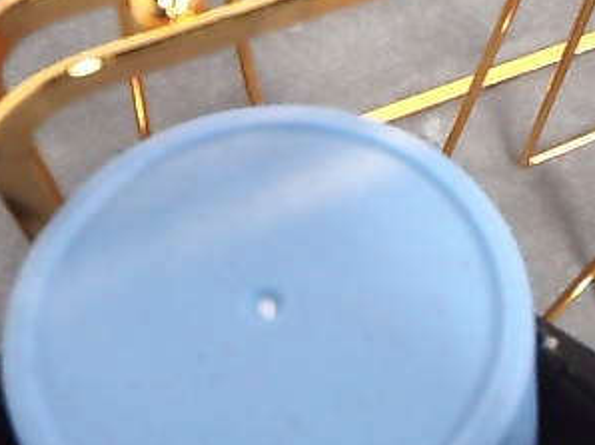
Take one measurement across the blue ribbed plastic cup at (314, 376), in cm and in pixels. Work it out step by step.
True span ≈ 5.2 cm
Opposite edges: (5, 382), (534, 372)
Span in the image = √((534 - 5)² + (382 - 372)²) = 529 px
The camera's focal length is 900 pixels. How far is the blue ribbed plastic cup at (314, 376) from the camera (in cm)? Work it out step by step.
Depth = focal length × true span / span in the image = 900 × 5.2 / 529 = 8.8 cm
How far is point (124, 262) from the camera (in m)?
0.097
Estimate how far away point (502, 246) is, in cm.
9.5
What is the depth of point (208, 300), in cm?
9.3
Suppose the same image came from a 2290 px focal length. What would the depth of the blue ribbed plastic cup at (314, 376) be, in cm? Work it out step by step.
Depth = focal length × true span / span in the image = 2290 × 5.2 / 529 = 22.5 cm
